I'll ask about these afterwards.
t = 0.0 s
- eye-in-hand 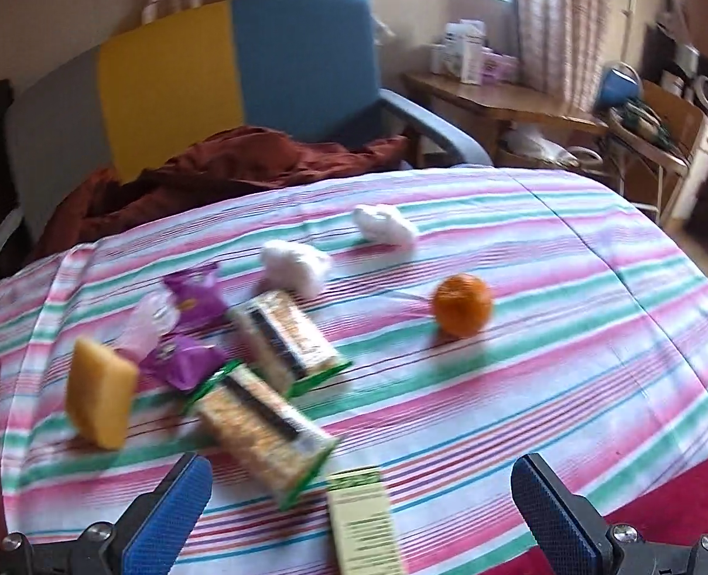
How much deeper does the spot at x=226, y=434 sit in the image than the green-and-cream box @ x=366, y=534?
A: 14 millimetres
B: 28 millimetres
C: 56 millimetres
C: 56 millimetres

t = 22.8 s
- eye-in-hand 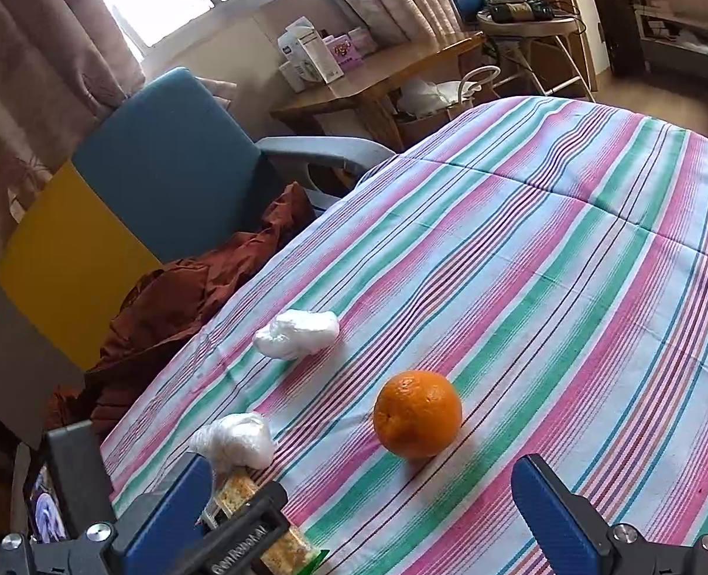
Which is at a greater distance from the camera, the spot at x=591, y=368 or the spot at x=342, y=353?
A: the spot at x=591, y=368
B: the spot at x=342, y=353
B: the spot at x=342, y=353

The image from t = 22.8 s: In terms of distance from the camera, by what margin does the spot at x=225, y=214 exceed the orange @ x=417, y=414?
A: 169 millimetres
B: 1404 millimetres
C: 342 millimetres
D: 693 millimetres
D: 693 millimetres

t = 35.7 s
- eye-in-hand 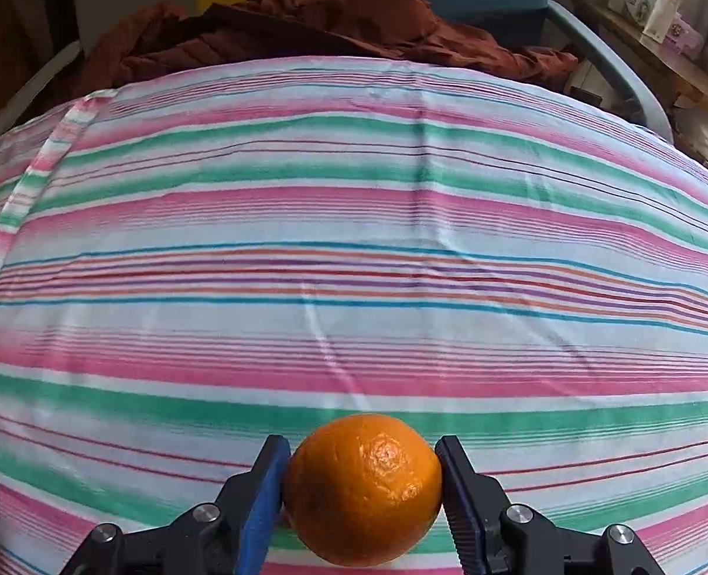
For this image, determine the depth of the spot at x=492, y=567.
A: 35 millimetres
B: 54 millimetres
B: 54 millimetres

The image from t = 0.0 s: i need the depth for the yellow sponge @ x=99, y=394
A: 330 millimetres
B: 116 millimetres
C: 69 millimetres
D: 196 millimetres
D: 196 millimetres

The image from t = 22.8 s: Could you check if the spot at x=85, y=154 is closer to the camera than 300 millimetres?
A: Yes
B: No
B: No

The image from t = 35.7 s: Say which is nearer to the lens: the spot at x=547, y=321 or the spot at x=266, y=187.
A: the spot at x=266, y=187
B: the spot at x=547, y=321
B: the spot at x=547, y=321

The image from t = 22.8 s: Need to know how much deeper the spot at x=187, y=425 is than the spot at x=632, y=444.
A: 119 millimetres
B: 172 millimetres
B: 172 millimetres

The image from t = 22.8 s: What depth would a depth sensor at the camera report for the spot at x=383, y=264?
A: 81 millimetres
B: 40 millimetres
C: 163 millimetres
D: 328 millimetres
D: 328 millimetres

